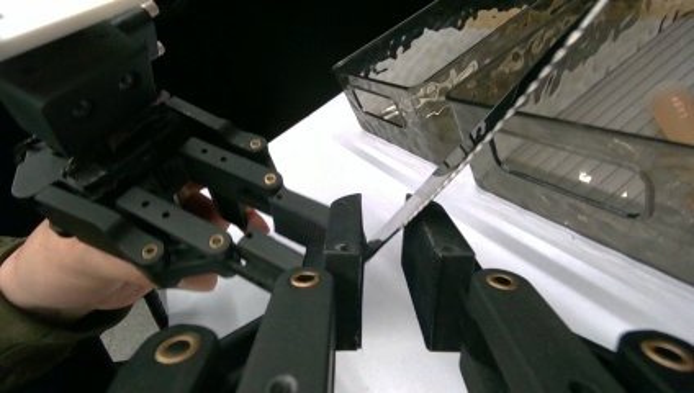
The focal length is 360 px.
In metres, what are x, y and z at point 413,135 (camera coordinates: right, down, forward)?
(0.056, -0.052, 0.302)

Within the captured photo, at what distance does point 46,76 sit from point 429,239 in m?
0.137

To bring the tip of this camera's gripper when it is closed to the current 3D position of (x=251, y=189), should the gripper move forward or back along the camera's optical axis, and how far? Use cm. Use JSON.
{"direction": "forward", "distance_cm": 3.7}

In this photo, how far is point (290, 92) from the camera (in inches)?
41.50

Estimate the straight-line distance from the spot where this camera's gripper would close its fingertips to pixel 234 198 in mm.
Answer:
78

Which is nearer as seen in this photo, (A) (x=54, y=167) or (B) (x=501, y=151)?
(A) (x=54, y=167)

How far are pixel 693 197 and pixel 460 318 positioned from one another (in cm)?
12.1

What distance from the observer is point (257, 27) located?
0.962m

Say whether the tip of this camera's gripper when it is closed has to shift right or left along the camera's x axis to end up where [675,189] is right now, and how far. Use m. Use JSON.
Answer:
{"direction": "right", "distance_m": 0.114}

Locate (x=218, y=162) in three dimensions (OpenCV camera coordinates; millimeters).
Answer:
(-54, -14, 151)

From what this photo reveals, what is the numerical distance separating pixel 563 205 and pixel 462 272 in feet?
0.506

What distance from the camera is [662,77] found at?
256mm

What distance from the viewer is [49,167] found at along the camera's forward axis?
137mm

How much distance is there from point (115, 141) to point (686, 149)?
8.34 inches

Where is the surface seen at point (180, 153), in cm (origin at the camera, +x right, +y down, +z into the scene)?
(-7.3, -1.9, 15.6)

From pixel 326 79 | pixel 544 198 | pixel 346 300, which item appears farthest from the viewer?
pixel 326 79

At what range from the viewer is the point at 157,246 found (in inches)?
4.78

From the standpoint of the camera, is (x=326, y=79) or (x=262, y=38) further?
(x=326, y=79)

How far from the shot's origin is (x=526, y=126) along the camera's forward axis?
17.6 cm

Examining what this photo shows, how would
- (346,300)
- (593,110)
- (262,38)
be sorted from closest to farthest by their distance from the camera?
(346,300) → (593,110) → (262,38)

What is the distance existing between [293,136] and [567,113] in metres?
0.332

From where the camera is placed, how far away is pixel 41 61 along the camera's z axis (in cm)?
12.0

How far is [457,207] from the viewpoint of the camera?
0.841 feet

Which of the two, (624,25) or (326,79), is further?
(326,79)

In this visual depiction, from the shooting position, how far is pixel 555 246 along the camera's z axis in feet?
0.651

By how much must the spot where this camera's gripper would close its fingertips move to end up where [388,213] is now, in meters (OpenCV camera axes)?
(0.025, 0.007, 0.174)

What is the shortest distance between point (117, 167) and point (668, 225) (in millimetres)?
223
